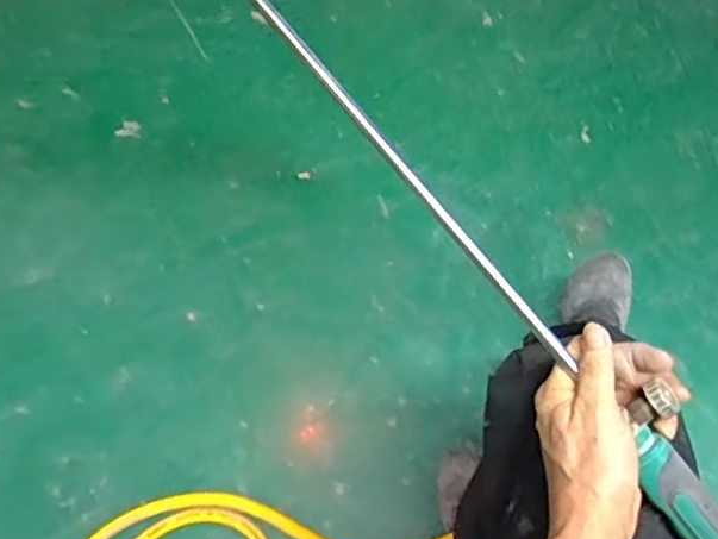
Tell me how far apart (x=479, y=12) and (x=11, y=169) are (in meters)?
0.949

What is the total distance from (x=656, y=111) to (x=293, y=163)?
70.2cm

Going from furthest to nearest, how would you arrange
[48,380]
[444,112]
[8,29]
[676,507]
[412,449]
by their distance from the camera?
1. [8,29]
2. [444,112]
3. [48,380]
4. [412,449]
5. [676,507]

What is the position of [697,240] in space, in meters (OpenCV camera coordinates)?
(0.589, -0.048, 1.170)

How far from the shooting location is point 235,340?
1167 mm

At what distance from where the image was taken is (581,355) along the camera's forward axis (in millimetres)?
430

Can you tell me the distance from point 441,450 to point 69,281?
662mm

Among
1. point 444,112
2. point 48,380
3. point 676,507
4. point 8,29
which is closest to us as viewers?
point 676,507

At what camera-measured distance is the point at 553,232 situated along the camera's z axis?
1201 mm

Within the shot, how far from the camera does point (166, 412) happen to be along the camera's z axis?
113.2 centimetres

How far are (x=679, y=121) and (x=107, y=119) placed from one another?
1.092 m

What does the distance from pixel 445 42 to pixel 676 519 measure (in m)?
1.195

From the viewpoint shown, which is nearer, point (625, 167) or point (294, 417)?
point (294, 417)

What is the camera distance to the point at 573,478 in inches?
15.65

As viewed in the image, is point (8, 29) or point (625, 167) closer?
point (625, 167)

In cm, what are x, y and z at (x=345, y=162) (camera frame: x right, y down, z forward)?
(-2.1, -20.0, 132.2)

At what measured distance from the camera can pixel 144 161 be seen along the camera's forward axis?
1344 mm

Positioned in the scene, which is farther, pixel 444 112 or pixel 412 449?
pixel 444 112

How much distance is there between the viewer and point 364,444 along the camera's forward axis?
3.525ft

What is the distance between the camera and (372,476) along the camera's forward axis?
1.054 meters

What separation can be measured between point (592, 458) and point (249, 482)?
2.511 feet

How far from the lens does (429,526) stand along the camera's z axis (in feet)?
3.286

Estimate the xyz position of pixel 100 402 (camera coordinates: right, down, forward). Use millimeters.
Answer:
(-373, 192, 1138)
